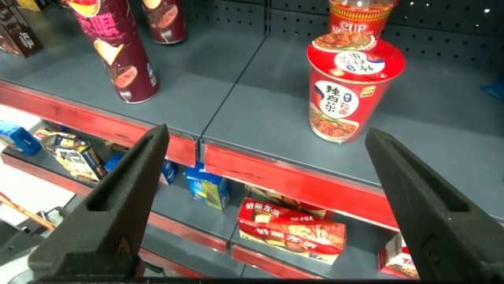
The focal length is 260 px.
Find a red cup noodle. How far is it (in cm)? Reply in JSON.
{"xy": [355, 87], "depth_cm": 25.7}
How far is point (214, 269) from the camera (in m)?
1.012
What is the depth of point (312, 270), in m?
0.623
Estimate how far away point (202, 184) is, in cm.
66.0
